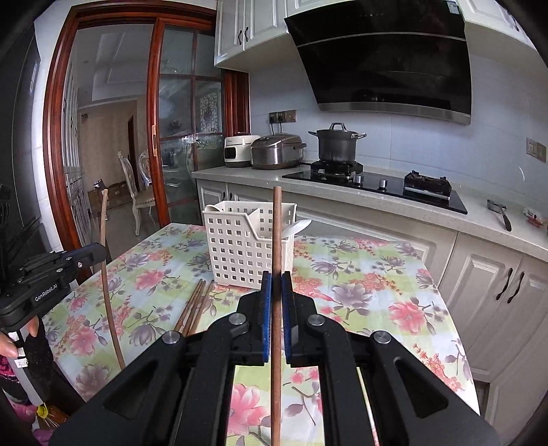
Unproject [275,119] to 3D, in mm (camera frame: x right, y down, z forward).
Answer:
(4, -831, 1489)

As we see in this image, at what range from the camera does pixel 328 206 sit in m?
0.789

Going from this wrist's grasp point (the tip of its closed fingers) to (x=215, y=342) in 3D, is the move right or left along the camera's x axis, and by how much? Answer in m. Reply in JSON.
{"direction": "left", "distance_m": 0.022}

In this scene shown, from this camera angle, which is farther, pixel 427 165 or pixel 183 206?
pixel 183 206

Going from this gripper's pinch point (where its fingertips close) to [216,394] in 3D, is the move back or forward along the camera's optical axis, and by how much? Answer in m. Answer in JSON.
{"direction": "back", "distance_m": 0.089}

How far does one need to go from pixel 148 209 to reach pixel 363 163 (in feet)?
10.961

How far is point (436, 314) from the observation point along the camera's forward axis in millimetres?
278

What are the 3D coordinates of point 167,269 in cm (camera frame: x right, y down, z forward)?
(-25.5, 10.1, 44.6)

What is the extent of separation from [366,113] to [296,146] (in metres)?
0.492

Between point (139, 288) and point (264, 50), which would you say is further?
point (264, 50)

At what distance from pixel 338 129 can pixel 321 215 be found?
0.427 metres

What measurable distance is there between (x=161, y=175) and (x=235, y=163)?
0.541 m

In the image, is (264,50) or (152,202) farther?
(152,202)

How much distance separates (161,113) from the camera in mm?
1204

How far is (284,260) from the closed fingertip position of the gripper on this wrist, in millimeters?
211

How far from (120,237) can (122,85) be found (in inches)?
138.56

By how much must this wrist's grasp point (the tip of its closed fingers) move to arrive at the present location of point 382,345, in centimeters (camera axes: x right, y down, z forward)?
(3.5, 0.4, -7.2)

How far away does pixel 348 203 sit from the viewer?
2.380 ft

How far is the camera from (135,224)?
2762mm

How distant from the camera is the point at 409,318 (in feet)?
0.940

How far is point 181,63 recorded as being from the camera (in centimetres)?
115.0

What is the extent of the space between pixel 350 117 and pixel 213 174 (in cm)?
91.6

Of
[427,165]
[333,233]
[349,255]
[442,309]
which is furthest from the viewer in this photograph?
[427,165]

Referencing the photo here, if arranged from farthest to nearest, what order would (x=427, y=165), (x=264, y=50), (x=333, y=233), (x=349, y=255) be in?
(x=264, y=50), (x=427, y=165), (x=333, y=233), (x=349, y=255)

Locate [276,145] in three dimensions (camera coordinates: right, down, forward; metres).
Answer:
(0.007, -0.467, 1.152)

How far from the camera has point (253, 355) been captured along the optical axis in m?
0.062

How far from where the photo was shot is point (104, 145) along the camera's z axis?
12.864 feet
